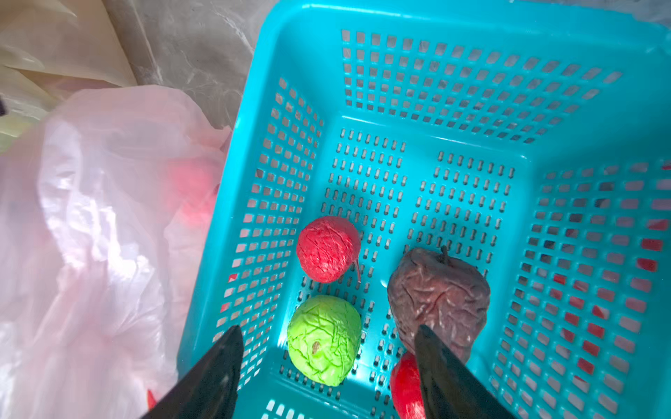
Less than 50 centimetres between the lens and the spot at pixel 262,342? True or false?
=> True.
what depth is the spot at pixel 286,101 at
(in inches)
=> 7.2 inches.
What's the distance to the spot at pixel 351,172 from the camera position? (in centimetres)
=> 24.5 centimetres.
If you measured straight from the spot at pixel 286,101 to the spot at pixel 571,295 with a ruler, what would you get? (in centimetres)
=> 24.3 centimetres.
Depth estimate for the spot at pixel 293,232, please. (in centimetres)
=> 24.3 centimetres.
